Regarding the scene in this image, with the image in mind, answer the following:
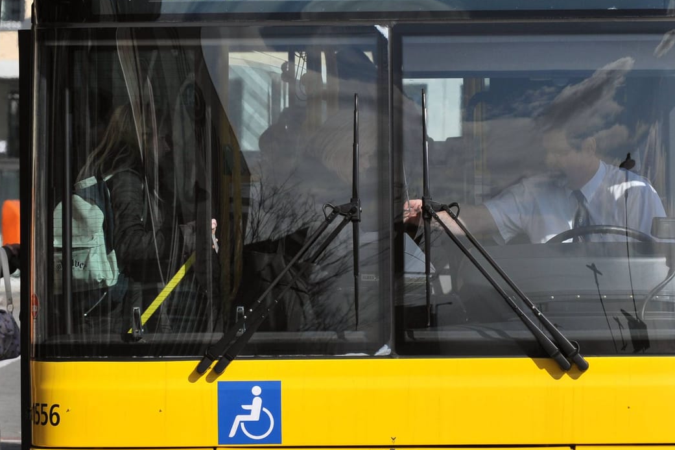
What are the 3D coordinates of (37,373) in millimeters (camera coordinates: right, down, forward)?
(-981, 488, 11504)

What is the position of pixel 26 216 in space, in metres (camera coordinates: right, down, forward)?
(-1.05, -0.03, 11.87)

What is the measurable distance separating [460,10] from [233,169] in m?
0.91

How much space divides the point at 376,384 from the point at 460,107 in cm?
94

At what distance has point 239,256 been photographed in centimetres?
1136

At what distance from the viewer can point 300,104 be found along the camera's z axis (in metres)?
11.5

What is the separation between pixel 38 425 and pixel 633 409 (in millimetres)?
1952

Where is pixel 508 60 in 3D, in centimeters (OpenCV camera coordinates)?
(56, -53, 1145)

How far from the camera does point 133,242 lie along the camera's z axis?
11.4 metres

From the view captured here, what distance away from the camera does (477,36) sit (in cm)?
1147

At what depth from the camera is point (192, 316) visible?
448 inches

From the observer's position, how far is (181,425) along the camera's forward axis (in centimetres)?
1135

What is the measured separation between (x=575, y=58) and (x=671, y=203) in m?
0.56

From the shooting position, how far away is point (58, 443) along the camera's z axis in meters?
11.4

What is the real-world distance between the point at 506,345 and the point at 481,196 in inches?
19.3

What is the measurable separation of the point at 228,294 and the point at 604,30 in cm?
150

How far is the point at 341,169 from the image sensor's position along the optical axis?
11433 mm

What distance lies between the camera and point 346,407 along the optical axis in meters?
11.3
